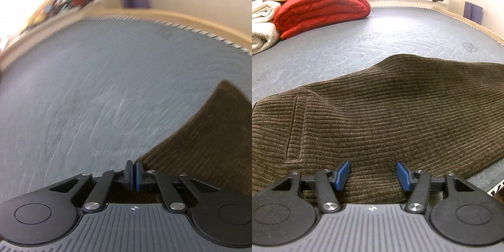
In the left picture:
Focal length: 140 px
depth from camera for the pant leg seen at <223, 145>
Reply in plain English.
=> I'd estimate 13.4 cm.
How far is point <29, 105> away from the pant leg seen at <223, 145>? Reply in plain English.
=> Estimated: 40.9 cm.
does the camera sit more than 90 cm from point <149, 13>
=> Nope
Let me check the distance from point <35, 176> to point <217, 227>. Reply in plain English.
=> ~23.7 cm
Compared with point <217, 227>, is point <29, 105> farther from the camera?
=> Yep
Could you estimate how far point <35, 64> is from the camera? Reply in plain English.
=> Around 52.0 cm.
